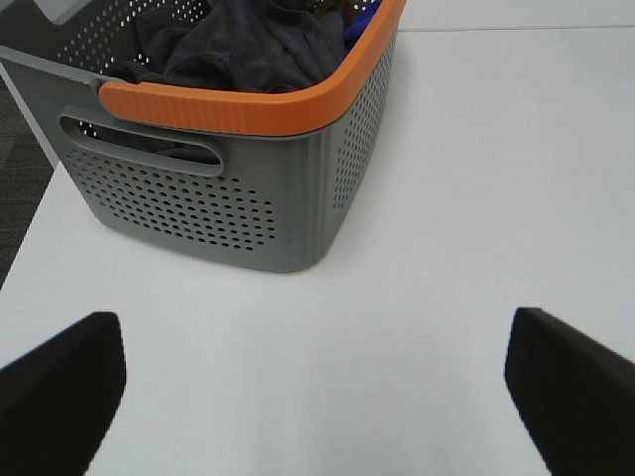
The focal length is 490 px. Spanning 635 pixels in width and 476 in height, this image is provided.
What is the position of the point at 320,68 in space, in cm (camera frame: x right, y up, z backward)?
(0.6, 15.4, -51.2)

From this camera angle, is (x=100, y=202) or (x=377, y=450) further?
(x=100, y=202)

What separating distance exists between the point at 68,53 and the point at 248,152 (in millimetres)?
218

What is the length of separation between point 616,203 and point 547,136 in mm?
107

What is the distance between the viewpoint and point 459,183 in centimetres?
49.7

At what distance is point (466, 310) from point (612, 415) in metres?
0.330

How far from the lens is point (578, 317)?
1.303 ft

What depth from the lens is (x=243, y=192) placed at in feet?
1.122

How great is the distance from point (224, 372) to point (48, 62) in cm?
24.2

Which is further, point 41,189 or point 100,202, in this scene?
point 41,189

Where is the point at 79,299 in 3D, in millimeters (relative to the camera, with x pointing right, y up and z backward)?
(-198, -70, -415)

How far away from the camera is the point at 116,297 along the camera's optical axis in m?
0.416

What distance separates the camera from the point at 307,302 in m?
0.410

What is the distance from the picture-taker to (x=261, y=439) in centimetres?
34.0

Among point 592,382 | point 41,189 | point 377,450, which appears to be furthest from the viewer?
point 41,189

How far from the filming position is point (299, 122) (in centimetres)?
27.9

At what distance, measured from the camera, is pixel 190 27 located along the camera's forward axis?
535 millimetres

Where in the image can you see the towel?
(238,46)
